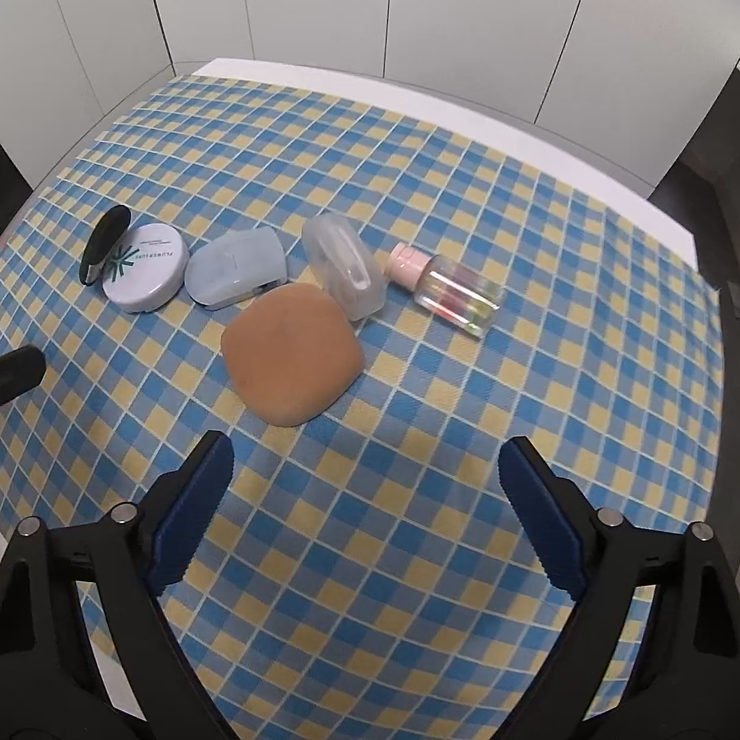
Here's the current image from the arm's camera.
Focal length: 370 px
<question>Does the width of the tan sponge exceed 10 cm?
A. Yes B. No</question>
<answer>B</answer>
<question>Based on this photo, what's the distance between the pink cap at column 408, row 262 and the round white compact at column 143, row 273?
A. 56 cm B. 29 cm C. 15 cm</question>
<answer>C</answer>
<question>Estimate the pink cap's real width, not how big it looks in the image.
A. 2 cm B. 3 cm</question>
<answer>A</answer>
